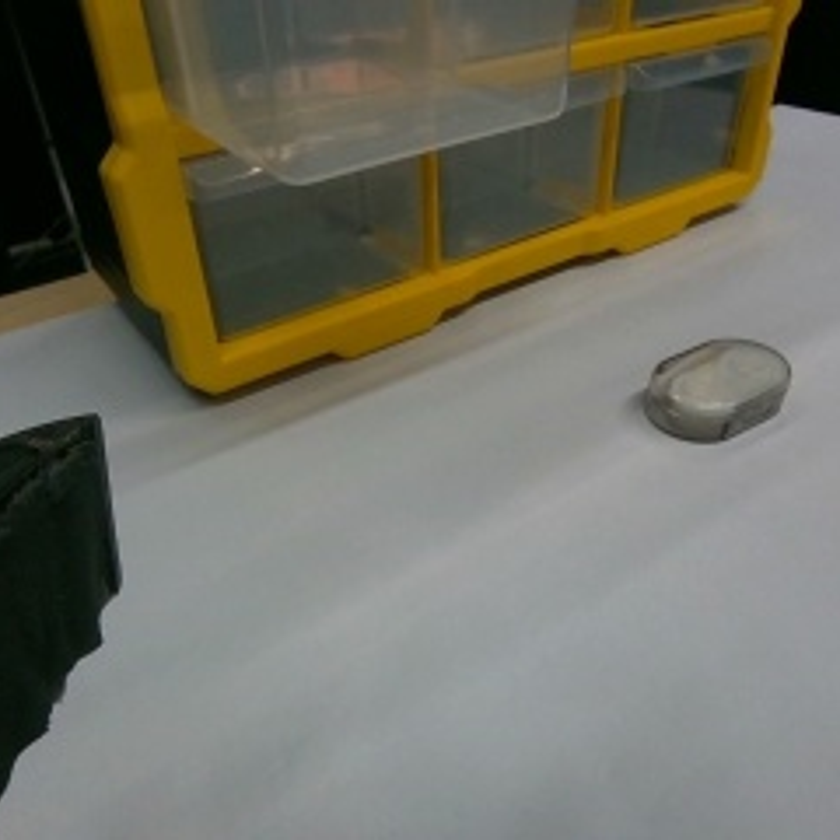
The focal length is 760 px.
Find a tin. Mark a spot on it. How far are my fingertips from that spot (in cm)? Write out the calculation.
Where the fingertips would meet: at (481, 470), depth ~ 11.4 cm
Tin: at (719, 386), depth ~ 30.9 cm
Ahead = object depth - fingertip depth = 30.9 - 11.4 = 19.5 cm
Right of the fingertips ~ 11.4 cm
Down from the fingertips ~ -2.1 cm
Straight-line distance = sqrt(ahead**2 + right**2 + down**2) = sqrt(19.5**2 + 11.4**2 + (-2.1)**2) = 22.7 cm
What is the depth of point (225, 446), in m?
0.319
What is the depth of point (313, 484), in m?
0.298
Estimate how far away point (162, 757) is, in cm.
20.7
